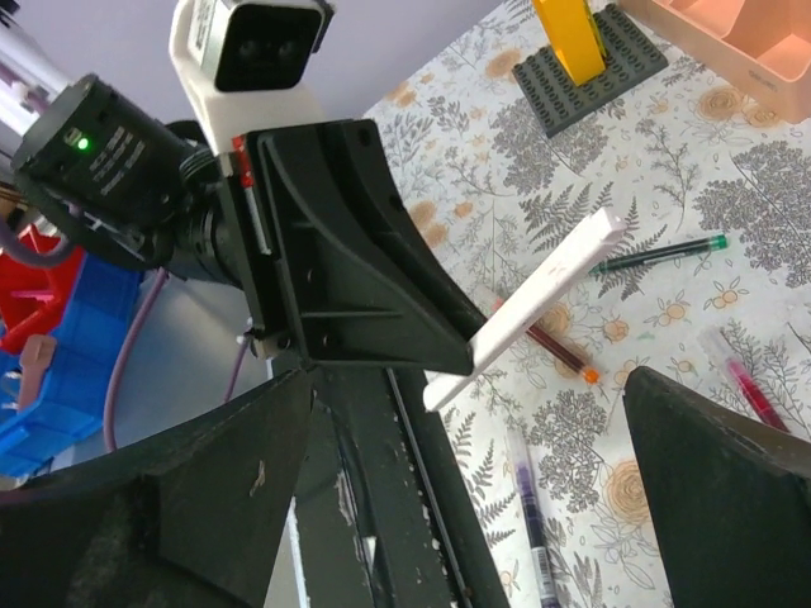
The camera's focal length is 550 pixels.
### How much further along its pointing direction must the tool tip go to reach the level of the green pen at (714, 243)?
20.7 centimeters

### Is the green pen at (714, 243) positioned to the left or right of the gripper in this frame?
right

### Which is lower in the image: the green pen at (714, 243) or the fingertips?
the fingertips

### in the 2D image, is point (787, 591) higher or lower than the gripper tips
lower

